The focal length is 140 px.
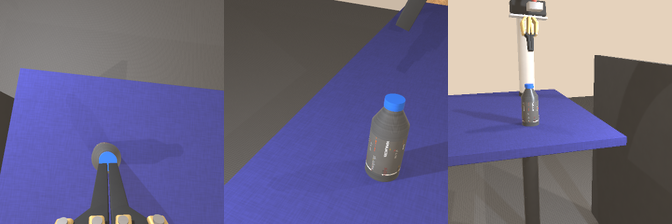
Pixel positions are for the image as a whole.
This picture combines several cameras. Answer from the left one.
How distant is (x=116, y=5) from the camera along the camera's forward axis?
1.545m

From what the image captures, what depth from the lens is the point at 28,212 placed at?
0.303 meters

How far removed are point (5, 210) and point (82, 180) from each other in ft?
0.645

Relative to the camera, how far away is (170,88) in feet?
1.359

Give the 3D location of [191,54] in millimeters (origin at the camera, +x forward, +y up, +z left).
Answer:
(1517, 583, -826)

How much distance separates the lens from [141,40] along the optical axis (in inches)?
58.60

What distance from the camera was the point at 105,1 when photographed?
154.3cm

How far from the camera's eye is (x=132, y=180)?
34.7 centimetres

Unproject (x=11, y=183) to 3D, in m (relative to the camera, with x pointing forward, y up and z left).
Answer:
(0.313, -0.182, 0.251)

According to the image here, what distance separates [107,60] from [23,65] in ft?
2.663

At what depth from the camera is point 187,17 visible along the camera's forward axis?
1.607 m

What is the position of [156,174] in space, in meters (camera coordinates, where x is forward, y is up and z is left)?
(0.357, -0.169, -0.117)

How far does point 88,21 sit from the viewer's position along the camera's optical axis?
147.2cm

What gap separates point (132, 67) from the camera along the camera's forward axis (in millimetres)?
1413
